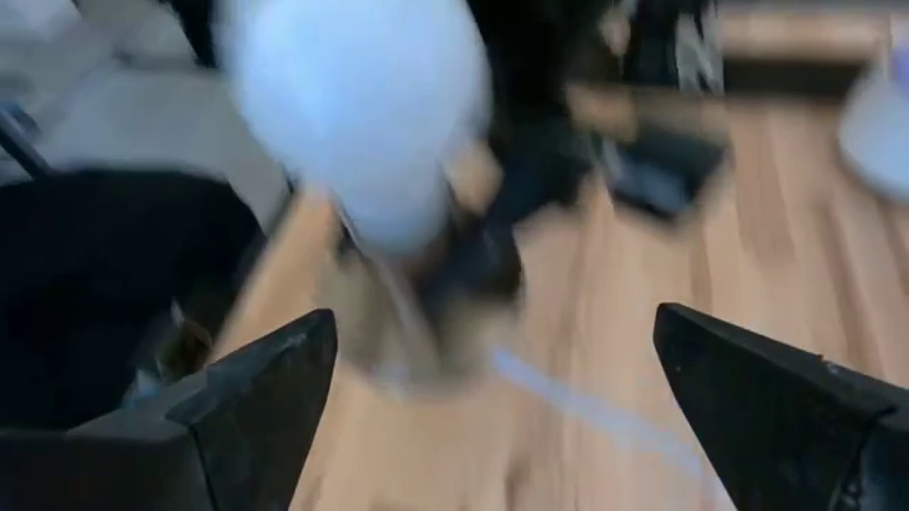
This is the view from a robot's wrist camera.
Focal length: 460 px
What's the left-right, up-down, front-back correction to get the jaws on the bulb at pixel (358, 73)?
Answer:
3.3 centimeters left / 5.9 centimeters up / 2.0 centimeters forward
